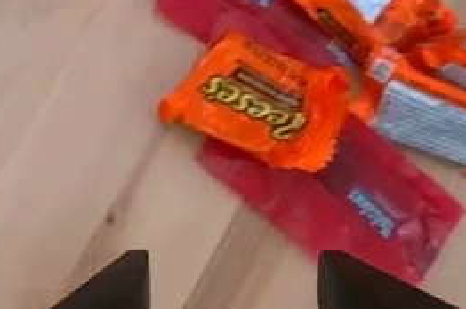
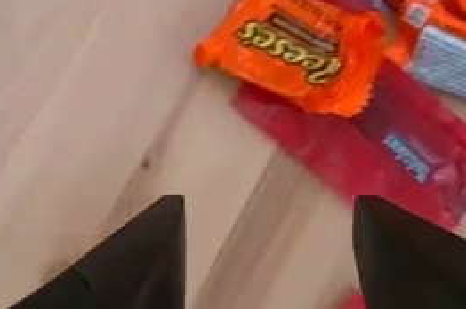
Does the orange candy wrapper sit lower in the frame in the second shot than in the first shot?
no
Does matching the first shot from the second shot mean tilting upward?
yes
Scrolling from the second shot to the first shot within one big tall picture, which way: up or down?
up
